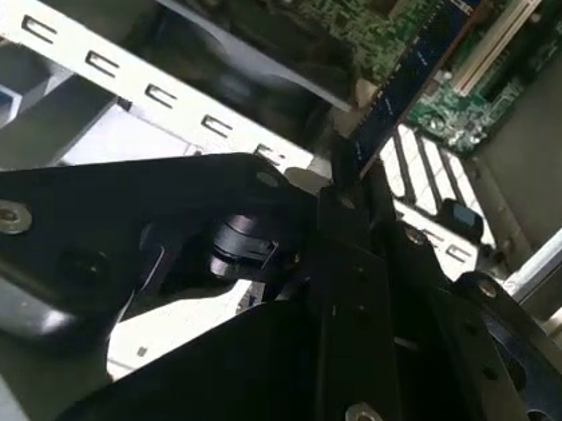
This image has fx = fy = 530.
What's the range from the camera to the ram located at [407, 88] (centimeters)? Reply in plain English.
The depth is 14.0 centimeters.

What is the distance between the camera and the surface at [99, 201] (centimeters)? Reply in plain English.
Close to 8.6 centimeters.

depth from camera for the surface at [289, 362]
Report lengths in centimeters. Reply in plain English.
I'd estimate 7.9 centimeters.

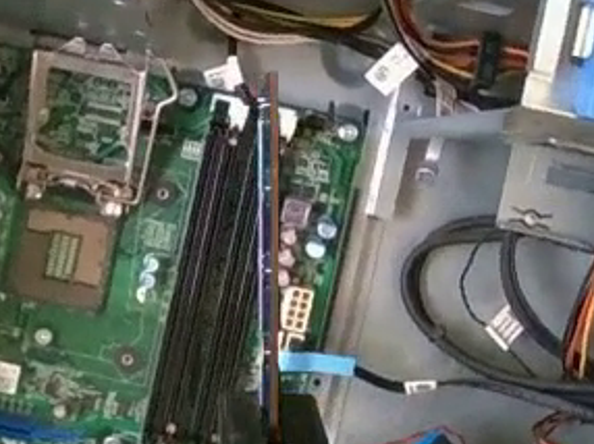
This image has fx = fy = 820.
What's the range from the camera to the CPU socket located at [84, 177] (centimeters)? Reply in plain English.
The depth is 34.5 centimeters.

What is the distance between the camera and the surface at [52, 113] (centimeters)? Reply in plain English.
Close to 34.7 centimeters.

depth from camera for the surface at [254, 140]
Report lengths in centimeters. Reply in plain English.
I'd estimate 35.3 centimeters.

